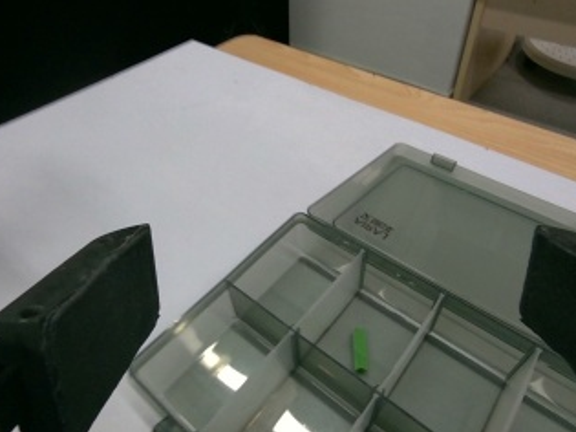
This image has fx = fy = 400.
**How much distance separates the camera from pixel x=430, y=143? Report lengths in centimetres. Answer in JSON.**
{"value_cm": 35.5}

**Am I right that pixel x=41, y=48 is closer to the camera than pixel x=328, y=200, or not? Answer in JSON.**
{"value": false}

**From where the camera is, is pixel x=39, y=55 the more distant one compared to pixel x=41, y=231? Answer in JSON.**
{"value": true}

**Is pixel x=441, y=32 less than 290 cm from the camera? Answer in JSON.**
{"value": true}

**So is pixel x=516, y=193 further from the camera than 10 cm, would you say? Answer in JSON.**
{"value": true}

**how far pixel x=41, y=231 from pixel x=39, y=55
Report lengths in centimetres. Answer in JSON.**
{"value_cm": 70.1}

